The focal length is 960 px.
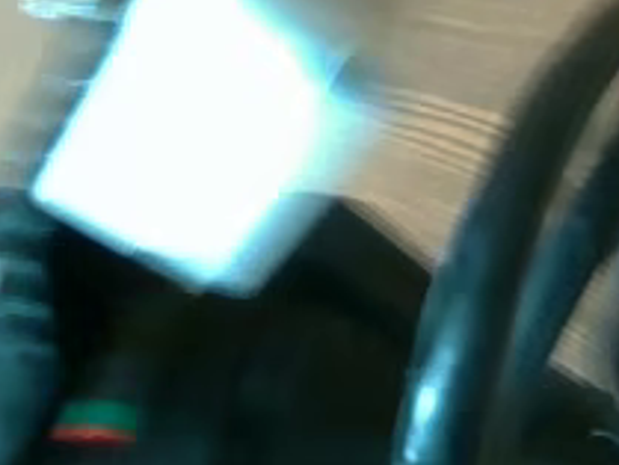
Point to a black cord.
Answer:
(466, 321)

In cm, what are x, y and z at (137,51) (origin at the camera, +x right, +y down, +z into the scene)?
(-1.9, -2.0, 11.2)

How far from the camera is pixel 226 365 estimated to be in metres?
0.14

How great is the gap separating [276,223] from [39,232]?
5.0cm

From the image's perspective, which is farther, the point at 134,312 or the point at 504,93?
the point at 504,93

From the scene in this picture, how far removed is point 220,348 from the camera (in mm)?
145

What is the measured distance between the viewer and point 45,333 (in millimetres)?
150

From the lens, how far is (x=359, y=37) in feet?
0.35

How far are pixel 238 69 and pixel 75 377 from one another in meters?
0.06

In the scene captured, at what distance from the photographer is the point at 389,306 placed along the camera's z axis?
16.2cm

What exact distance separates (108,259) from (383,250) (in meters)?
0.05

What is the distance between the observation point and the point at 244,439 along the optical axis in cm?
13.8

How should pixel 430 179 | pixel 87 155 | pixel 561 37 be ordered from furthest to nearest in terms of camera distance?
pixel 430 179 → pixel 561 37 → pixel 87 155

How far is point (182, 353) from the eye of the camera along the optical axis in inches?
5.67

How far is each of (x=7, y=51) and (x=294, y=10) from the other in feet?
2.61

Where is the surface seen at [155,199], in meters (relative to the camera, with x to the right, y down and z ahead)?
(-0.019, -0.004, 0.124)

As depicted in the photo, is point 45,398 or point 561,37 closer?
point 45,398

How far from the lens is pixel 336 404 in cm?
14.6
